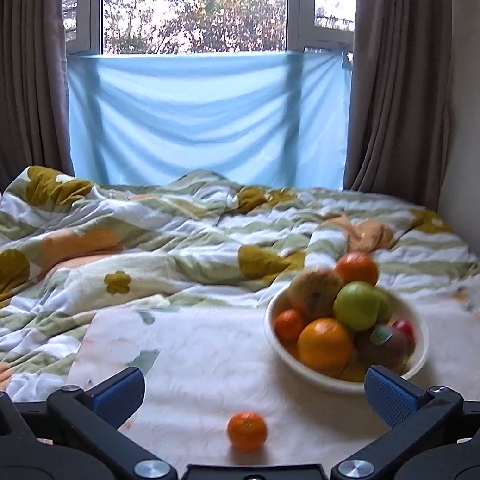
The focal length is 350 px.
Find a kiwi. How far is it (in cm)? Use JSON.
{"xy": [314, 288], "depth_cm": 38.9}
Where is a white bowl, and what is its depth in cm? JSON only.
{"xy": [401, 307], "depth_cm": 41.8}
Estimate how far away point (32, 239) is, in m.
0.816
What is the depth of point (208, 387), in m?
0.347
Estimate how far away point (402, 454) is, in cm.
6.6
